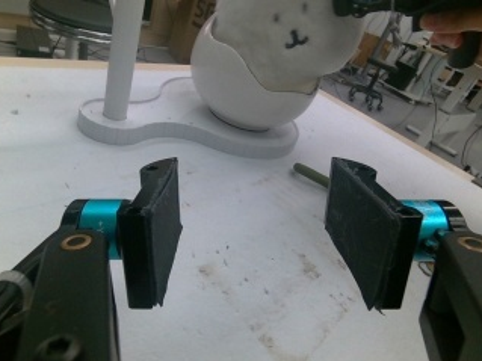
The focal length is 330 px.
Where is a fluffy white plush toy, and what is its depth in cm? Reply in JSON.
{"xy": [272, 43], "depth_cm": 28.9}
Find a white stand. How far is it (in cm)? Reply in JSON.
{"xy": [188, 123], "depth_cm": 32.0}
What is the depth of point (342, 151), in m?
0.423
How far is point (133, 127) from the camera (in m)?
0.283
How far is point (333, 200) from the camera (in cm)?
11.3
